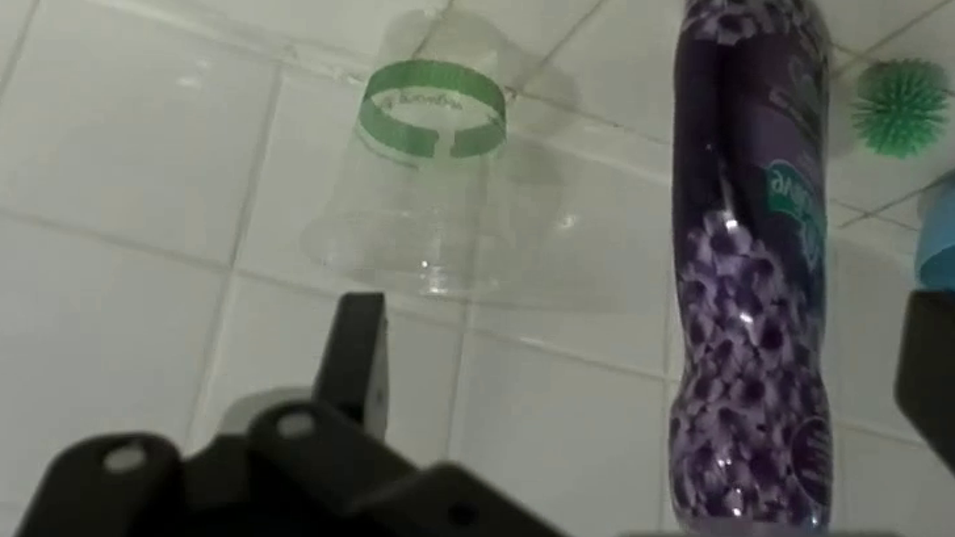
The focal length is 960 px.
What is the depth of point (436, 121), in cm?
40.8
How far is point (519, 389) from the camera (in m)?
0.449
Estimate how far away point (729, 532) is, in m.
0.291
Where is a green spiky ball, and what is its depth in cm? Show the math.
Position in the image: (901, 109)
Endpoints: (901, 58), (901, 158)
Size in pixels = 158 - 58 = 100 px
Actual size ≈ 4.2 cm
Distance from the camera = focal length * actual size / size in pixels = 960 * 4.2 / 100 = 40.3 cm
